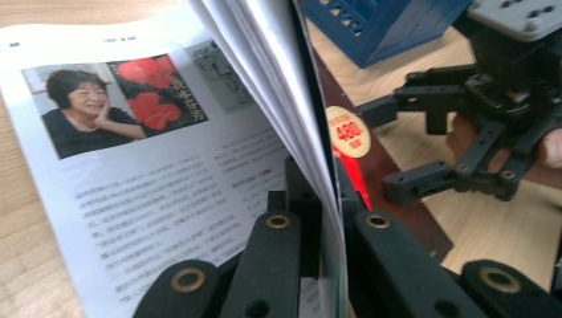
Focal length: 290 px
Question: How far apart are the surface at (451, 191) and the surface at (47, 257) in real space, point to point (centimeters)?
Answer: The distance is about 29.3 cm.

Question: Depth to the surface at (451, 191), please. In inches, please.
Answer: Somewhere near 10.2 in.

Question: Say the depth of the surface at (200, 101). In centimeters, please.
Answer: Estimated at 21.3 cm.

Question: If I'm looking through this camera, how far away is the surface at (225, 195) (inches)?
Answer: Close to 7.1 in.

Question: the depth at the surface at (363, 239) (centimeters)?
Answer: That's 6.5 cm.

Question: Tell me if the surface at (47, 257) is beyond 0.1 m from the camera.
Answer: yes

